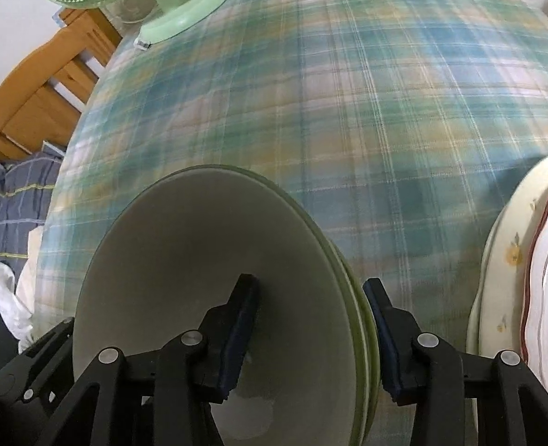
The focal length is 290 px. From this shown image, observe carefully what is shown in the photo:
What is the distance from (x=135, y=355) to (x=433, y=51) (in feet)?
0.988

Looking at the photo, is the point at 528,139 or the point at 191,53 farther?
the point at 191,53

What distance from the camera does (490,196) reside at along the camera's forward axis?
14.8 centimetres

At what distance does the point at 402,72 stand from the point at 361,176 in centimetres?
11.0

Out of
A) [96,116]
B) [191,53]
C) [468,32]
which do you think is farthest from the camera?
[96,116]

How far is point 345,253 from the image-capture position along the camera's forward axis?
0.558 ft

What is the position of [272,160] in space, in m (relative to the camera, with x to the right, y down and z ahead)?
(-0.002, -0.046, 0.208)

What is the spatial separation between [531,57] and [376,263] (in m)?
0.276

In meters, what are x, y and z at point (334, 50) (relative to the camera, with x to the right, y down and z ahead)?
(0.053, -0.162, 0.230)

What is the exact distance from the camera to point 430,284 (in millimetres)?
146

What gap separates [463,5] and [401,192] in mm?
279

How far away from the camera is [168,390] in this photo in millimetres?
60

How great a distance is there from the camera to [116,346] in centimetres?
11.2

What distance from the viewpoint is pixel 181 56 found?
30.8 centimetres

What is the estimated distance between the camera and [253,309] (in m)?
0.107

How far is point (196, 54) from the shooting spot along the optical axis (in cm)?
29.7

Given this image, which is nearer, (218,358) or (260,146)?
(218,358)

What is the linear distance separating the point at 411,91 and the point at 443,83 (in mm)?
31

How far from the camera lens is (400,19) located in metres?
0.224

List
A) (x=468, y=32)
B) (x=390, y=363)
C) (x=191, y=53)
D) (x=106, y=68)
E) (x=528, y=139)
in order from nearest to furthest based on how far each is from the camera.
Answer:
(x=390, y=363), (x=528, y=139), (x=468, y=32), (x=191, y=53), (x=106, y=68)

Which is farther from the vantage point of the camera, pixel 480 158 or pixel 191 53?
pixel 191 53

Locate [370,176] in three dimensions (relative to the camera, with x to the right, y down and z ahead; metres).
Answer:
(0.064, -0.031, 0.180)

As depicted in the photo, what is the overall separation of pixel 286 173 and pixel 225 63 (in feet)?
0.542
